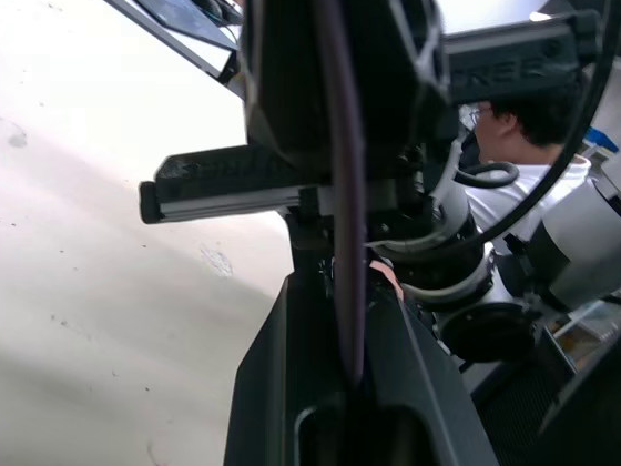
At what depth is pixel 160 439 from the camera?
0.175 meters

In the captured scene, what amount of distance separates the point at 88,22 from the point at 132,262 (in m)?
0.341

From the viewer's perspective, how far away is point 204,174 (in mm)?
109

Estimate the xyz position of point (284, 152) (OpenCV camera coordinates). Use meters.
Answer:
(-0.004, -0.013, 0.068)

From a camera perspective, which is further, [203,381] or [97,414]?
[203,381]

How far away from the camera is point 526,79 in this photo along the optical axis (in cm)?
9.5

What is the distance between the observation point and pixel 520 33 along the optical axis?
0.311 ft

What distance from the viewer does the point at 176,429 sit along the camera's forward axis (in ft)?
0.603

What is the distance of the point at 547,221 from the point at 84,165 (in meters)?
0.296

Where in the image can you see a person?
[521,131]

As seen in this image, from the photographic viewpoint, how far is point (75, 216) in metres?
0.232

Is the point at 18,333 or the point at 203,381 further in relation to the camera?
the point at 203,381

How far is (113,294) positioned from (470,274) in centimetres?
20.6

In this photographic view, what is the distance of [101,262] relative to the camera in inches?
8.72

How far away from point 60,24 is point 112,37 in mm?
72

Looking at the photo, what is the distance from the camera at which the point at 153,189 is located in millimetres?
110

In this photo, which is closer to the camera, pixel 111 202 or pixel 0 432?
pixel 0 432

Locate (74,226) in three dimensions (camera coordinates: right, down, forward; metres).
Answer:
(-0.126, -0.003, 0.227)
